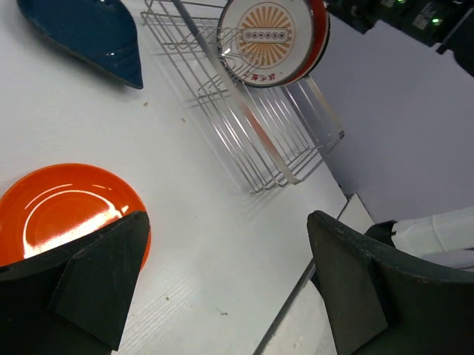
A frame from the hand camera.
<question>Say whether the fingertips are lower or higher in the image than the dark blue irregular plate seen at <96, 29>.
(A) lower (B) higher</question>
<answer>A</answer>
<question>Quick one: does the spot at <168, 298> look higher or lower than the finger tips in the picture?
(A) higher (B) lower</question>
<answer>B</answer>
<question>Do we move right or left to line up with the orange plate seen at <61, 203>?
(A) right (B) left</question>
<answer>B</answer>
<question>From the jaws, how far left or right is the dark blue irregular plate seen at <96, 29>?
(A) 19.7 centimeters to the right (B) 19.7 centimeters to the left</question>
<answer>B</answer>
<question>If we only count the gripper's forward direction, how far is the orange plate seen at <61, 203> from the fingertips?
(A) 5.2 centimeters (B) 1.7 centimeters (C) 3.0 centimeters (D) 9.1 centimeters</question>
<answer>D</answer>
